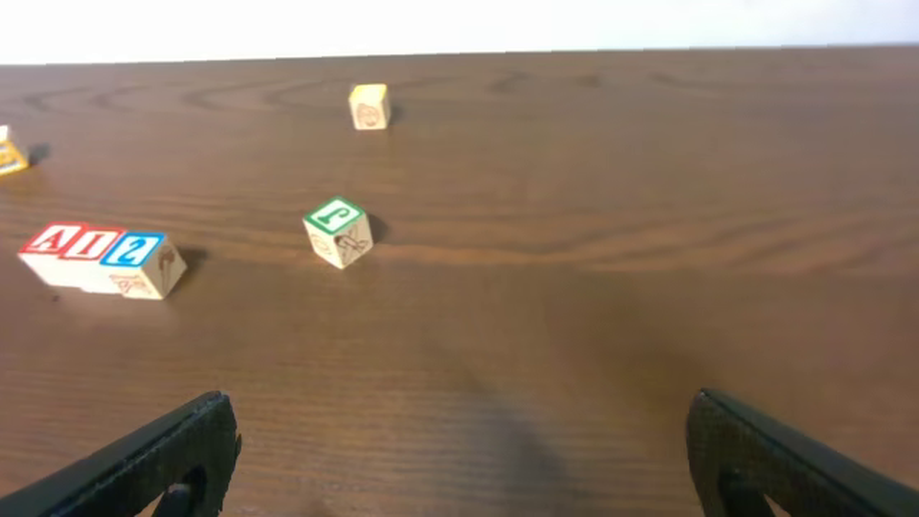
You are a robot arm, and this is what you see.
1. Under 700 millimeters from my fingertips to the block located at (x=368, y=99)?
Yes
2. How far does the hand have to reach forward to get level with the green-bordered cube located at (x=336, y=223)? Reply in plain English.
The gripper's remaining advance to be level with the green-bordered cube located at (x=336, y=223) is 201 millimeters.
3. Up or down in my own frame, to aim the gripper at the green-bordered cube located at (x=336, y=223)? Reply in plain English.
To aim directly at the green-bordered cube located at (x=336, y=223), the end effector must shift, in its own frame, down.
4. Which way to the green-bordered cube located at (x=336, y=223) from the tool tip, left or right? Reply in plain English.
To line up with the green-bordered cube located at (x=336, y=223), the gripper must shift left.
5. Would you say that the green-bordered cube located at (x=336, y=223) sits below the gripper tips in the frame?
No.
